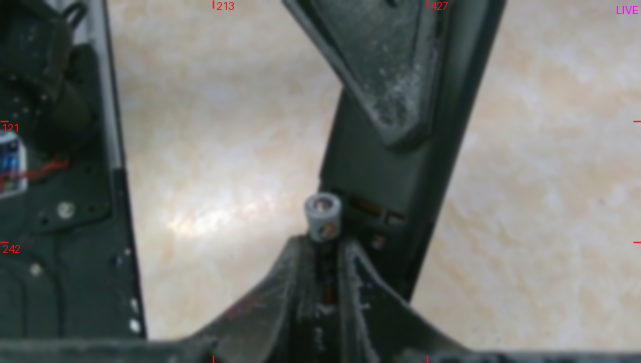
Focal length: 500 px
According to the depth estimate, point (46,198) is 44 cm from the camera.
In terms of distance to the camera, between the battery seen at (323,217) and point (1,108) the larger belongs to point (1,108).
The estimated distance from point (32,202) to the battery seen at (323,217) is 40 cm.
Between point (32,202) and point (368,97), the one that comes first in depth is point (368,97).
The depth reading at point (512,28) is 51 cm.
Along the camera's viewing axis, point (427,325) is 8 cm out.
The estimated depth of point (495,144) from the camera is 45 cm.
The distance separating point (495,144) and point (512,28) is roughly 14 cm.
